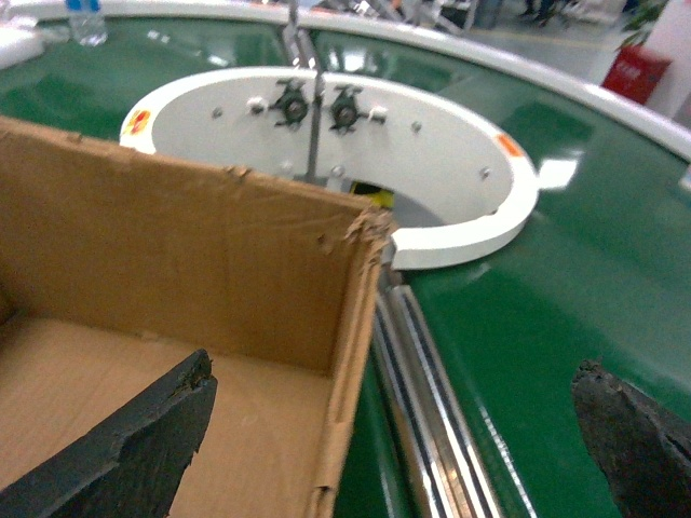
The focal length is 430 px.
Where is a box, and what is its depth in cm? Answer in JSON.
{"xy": [163, 248], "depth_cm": 31.1}
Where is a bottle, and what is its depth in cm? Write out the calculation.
Pixel: (87, 19)
Edge pixels: (70, 25), (103, 18)
Span in pixels = sqrt((103 - 70)^2 + (25 - 18)^2) = 34 px
Physical span ≈ 7.1 cm
Distance = focal length * physical span / span in pixels = 430 * 7.1 / 34 = 89.8 cm
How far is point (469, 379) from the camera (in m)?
0.436
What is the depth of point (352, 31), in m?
1.253
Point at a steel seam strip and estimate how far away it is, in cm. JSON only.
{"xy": [432, 410], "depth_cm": 39.7}
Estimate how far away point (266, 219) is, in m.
0.283
